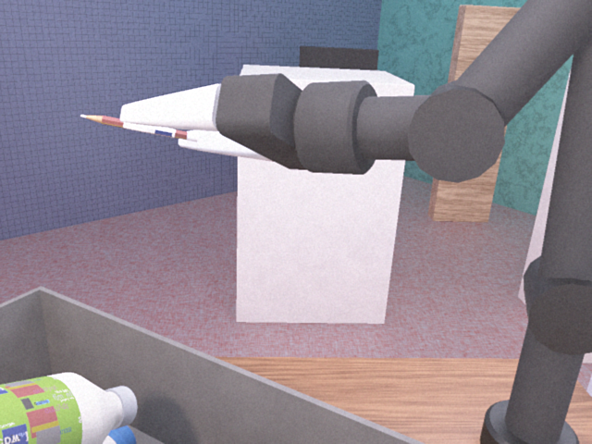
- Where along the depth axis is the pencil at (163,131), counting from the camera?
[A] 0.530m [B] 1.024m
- A
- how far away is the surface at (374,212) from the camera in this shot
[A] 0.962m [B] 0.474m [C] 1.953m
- C
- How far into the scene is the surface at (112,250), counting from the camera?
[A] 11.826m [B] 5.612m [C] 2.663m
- C
